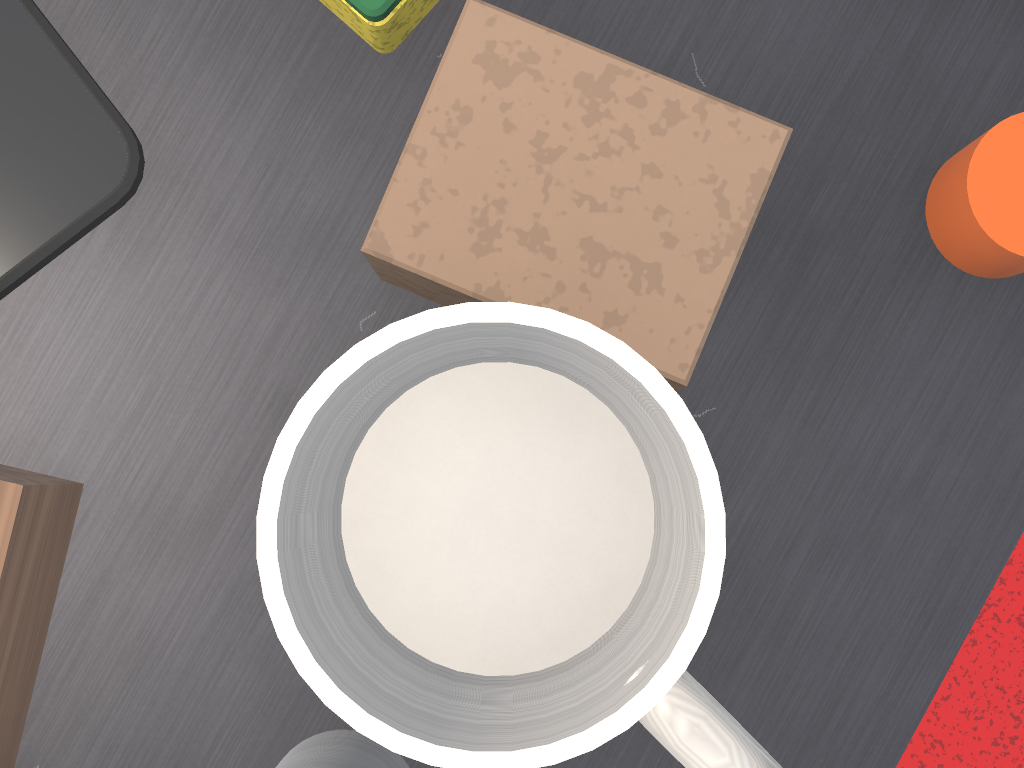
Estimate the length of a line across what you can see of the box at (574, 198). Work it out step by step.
True span ≈ 6.1 cm
Edges: (411, 132), (736, 265)
Span in pixels = sqrt((736 - 411)^2 + (265 - 132)^2) = 351 px
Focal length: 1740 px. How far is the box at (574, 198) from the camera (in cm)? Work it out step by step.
Distance = focal length * true span / span in pixels = 1740 * 6.1 / 351 = 30.2 cm
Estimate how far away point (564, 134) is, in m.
0.30
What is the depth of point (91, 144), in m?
0.34
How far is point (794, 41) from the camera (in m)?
0.35
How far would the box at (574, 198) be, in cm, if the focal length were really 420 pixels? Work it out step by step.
Distance = focal length * true span / span in pixels = 420 * 6.1 / 351 = 7.3 cm
